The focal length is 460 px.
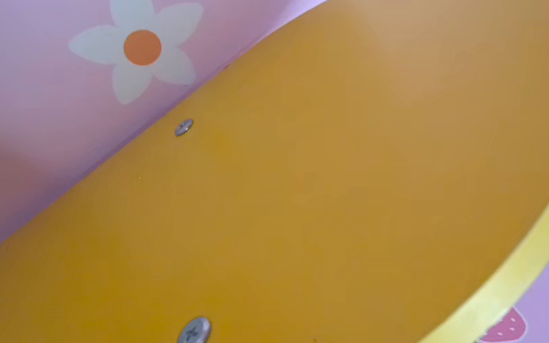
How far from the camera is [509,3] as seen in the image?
0.15 m

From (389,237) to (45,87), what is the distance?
0.20 meters

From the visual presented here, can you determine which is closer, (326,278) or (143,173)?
(326,278)

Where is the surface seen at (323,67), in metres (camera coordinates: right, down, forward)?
(0.020, -0.038, 0.192)

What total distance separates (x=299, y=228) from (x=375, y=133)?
3.7cm

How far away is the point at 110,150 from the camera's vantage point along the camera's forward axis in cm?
27.4

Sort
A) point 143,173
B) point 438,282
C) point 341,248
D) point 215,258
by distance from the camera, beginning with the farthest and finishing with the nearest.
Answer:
point 143,173, point 215,258, point 341,248, point 438,282

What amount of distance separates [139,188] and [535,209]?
0.556 ft

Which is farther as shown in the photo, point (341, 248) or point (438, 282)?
point (341, 248)

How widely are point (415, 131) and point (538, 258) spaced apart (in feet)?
0.16

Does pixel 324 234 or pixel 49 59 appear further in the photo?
pixel 49 59

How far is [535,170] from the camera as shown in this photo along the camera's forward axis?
0.10 m

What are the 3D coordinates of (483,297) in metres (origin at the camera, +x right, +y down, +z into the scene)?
(0.042, 0.024, 0.088)

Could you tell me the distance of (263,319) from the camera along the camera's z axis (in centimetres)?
11.2

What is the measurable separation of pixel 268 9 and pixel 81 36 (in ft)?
0.31

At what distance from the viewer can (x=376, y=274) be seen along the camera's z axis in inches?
4.05

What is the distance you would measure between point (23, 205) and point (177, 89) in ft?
0.37

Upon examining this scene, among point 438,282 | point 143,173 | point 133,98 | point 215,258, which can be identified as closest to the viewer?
point 438,282

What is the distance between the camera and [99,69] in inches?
9.40

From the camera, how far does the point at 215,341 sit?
116 millimetres

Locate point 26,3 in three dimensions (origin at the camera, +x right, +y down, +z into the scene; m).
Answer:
(-0.106, -0.065, 0.207)

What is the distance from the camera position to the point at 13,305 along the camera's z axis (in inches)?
8.19

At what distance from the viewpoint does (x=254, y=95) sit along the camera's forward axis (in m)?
0.21
